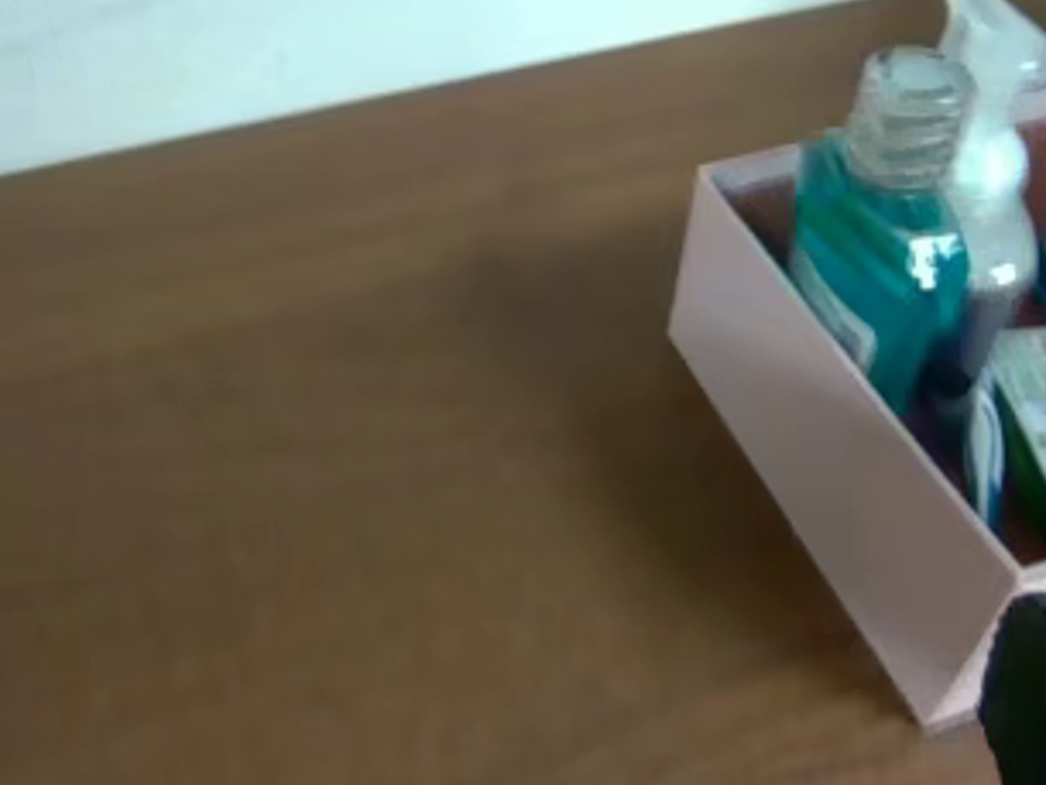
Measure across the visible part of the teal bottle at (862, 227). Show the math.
Physical size ≈ 5.3 cm
Edges: (798, 225), (959, 231)
Size in pixels = √((959 − 798)² + (231 − 225)²) = 161 px
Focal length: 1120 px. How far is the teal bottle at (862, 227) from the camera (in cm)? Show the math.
Depth = focal length × physical size / size in pixels = 1120 × 5.3 / 161 = 36.9 cm
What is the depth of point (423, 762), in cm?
35.7
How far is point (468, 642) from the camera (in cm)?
38.9
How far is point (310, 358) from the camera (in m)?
0.490
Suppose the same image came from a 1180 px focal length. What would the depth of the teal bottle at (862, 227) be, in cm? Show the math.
Depth = focal length × physical size / size in pixels = 1180 × 5.3 / 161 = 38.8 cm
